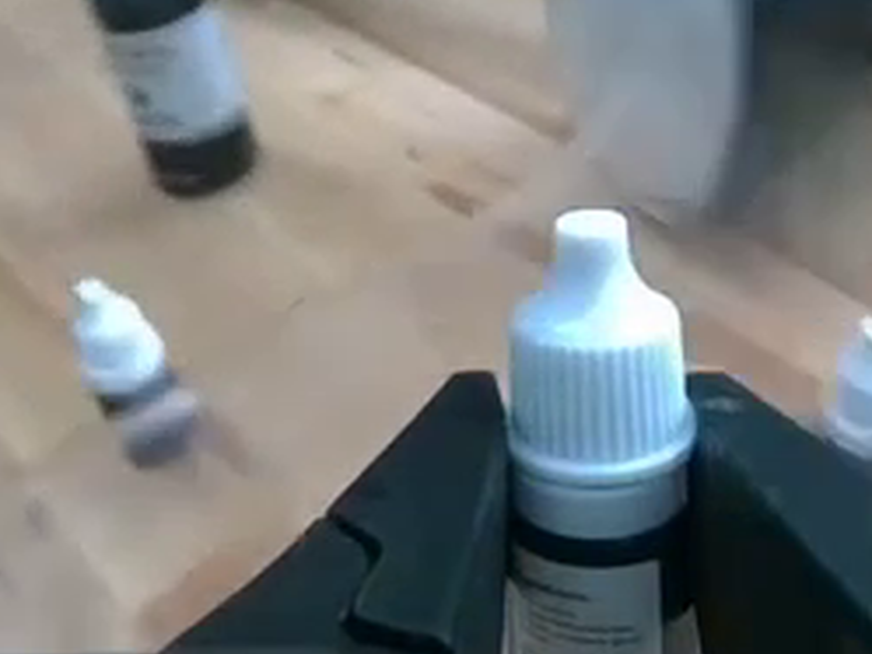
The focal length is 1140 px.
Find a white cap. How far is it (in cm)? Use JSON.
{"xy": [600, 407], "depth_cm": 9.5}
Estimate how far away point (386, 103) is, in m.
0.389
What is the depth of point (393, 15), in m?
0.440
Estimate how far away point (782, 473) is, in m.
0.082
